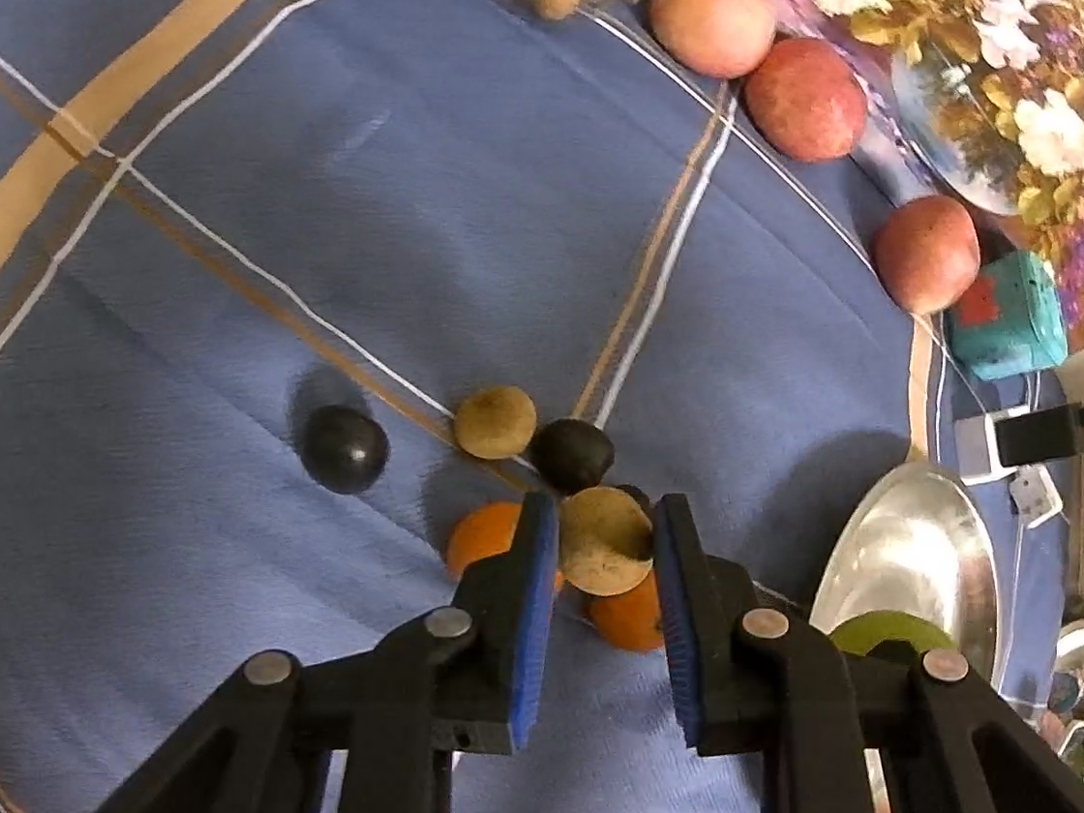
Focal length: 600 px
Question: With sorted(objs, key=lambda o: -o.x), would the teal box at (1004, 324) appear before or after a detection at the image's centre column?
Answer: before

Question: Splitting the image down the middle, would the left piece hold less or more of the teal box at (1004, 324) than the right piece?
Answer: less

